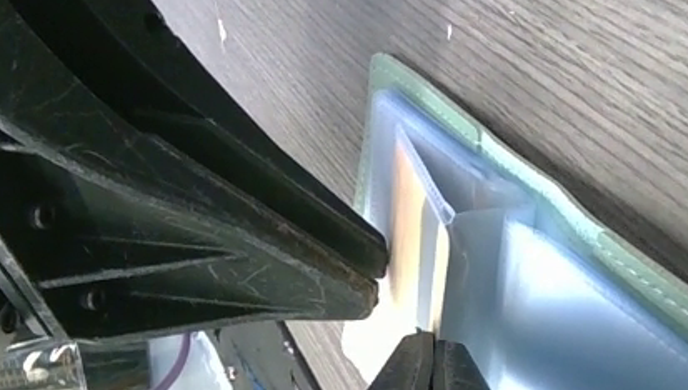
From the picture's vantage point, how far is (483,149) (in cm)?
16.1

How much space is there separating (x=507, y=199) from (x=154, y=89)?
8.6 cm

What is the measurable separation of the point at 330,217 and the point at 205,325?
4.4cm

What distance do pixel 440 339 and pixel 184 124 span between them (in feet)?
0.269

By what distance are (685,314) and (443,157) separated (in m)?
0.071

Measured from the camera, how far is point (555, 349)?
13.8 centimetres

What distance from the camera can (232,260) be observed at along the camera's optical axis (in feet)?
0.587

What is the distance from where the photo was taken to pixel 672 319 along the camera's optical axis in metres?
0.115

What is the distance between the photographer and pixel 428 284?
6.48 inches

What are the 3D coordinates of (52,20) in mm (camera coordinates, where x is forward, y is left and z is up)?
(172, 63, 37)

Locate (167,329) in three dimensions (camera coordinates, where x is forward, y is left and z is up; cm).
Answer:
(19.2, 4.5, -3.5)

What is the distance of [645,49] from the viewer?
0.117 meters

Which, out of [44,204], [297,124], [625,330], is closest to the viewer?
[625,330]

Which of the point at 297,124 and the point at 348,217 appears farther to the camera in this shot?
the point at 297,124

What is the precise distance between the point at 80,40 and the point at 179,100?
24 mm

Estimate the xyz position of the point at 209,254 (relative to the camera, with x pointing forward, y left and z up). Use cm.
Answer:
(17.8, 3.2, -1.5)

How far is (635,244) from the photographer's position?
12.4 centimetres

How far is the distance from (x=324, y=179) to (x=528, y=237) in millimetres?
126

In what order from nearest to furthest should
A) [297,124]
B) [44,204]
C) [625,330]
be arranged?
[625,330], [44,204], [297,124]

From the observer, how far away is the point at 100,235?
183mm

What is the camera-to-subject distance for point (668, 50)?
0.369 ft

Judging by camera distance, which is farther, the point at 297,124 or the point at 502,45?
the point at 297,124

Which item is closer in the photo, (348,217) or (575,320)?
(575,320)
